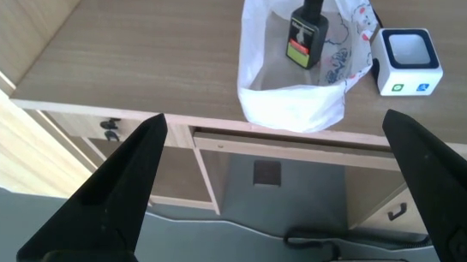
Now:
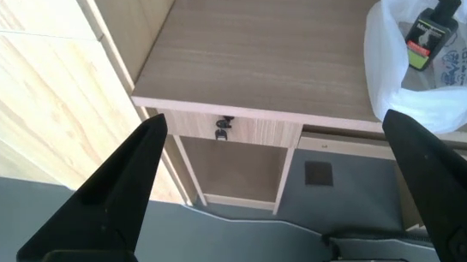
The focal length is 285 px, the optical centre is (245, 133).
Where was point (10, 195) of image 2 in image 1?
out of view
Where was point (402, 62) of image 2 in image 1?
[249, 61]
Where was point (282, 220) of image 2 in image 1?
[226, 220]
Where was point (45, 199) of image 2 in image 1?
out of view
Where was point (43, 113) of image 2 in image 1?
out of view
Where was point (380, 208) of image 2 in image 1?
[326, 207]
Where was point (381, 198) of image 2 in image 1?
[328, 197]
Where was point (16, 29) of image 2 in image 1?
out of view
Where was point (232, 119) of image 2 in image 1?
[118, 120]
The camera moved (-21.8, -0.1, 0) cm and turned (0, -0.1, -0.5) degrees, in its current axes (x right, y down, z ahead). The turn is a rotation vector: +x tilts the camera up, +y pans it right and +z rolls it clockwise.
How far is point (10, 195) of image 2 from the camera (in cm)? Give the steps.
Same point in image 1: out of view, so can't triangulate
Depth by eye ≈ 116.1 cm
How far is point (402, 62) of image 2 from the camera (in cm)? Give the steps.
Same point in image 1: (249, 61)
Lens distortion: small
Corrected for the turn = (249, 61) rotated by (0, 0.1, 0.5) degrees = (250, 61)
Disparity in x = 250 - 402 = -152 px
Pixels from centre = 250 - 245 = 5 px
Depth = (focal length × move right - pixels from centre × move ahead) / disparity = (285 × (-21.8) - 5 × 0) / (-152) = (-6213 - 0) / (-152) = -6213 / (-152) = 40.9 cm
